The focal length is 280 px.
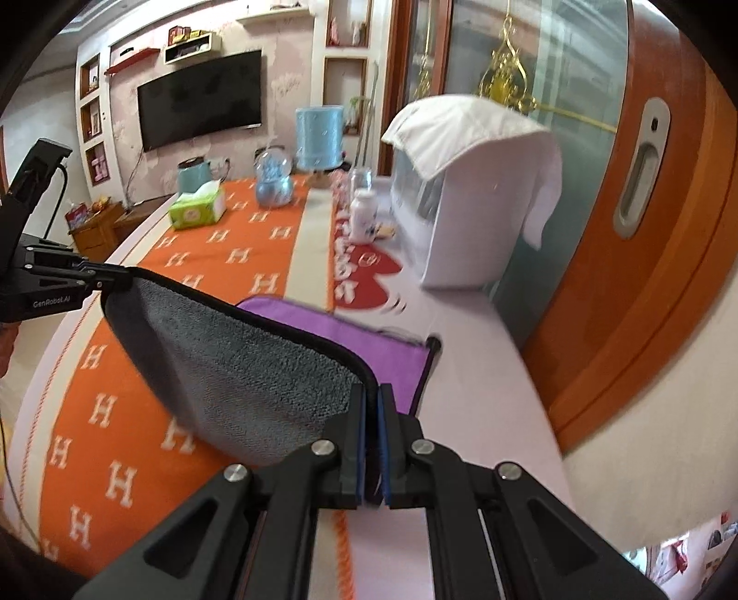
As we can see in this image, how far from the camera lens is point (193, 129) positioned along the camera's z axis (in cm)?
148.2

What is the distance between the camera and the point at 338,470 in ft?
0.237

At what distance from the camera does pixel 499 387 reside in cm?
32.2

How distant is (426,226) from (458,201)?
2.39 inches

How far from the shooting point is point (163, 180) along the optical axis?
1.737 m

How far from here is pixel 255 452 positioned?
6.92 inches

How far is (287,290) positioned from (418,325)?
0.673 ft

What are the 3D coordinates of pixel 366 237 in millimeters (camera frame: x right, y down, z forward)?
(-6, -154, 530)

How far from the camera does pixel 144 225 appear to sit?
1.991 ft

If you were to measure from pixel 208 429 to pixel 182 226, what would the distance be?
59.4cm

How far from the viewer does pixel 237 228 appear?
56.9cm

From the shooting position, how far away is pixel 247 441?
0.175 meters

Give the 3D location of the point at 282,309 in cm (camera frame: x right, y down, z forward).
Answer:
(-12.4, -1.2, 38.5)

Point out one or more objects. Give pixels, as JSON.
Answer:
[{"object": "orange door", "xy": [646, 207]}]

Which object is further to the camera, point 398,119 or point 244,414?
point 398,119

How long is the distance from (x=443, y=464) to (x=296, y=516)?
0.041m

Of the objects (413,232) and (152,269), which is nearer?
(413,232)

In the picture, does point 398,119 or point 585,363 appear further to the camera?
point 398,119
